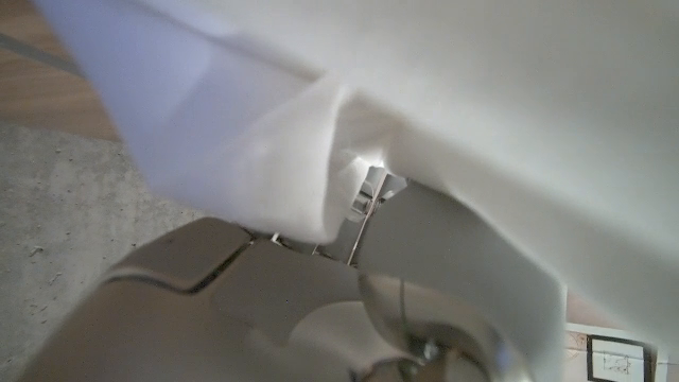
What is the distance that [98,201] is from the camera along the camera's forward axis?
35.6cm

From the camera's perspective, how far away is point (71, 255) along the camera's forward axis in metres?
0.331

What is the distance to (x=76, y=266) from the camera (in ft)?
1.102

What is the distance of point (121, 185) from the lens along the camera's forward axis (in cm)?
38.3

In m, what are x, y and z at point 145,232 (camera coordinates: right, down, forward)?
(-0.352, 0.055, 0.420)

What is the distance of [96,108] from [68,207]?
0.202 meters

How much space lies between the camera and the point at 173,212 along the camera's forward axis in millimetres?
468

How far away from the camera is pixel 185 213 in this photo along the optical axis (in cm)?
49.0

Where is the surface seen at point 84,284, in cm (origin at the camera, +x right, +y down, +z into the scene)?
(-38.0, 11.6, 34.5)

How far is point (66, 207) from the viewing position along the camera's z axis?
0.324m

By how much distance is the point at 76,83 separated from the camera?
16.9 cm

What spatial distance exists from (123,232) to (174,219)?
88mm
